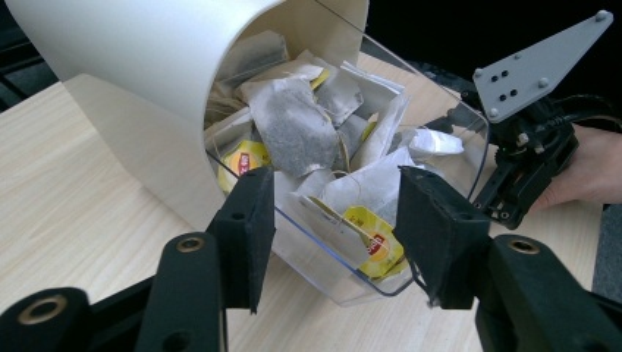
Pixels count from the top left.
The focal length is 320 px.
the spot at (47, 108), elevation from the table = 0.0 centimeters
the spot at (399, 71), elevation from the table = 15.1 centimeters
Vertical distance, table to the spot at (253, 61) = 13.9 centimeters
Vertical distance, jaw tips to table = 17.5 centimeters
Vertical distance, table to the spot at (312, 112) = 14.9 centimeters
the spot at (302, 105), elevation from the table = 15.1 centimeters
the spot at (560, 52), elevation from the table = 15.1 centimeters
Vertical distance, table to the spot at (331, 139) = 14.3 centimeters
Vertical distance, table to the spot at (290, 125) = 14.9 centimeters
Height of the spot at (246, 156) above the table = 13.3 centimeters
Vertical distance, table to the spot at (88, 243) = 0.0 centimeters
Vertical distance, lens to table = 27.2 centimeters
